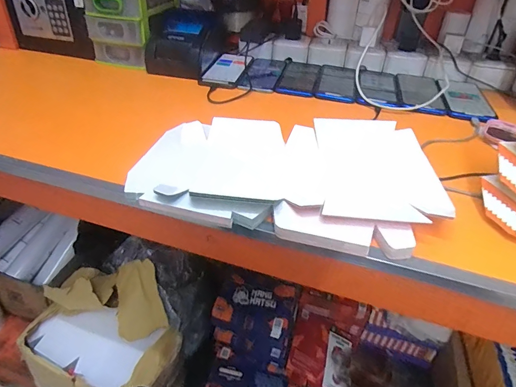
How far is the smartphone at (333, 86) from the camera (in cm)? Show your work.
Edge pixels: (317, 87), (356, 93)
True size across the line of sight: about 8.0 cm
Size in the image = sqrt((356 - 317)^2 + (93 - 87)^2) = 39 px
Focal length: about 350 px
Depth = focal length * true size / size in the image = 350 * 8.0 / 39 = 71.8 cm
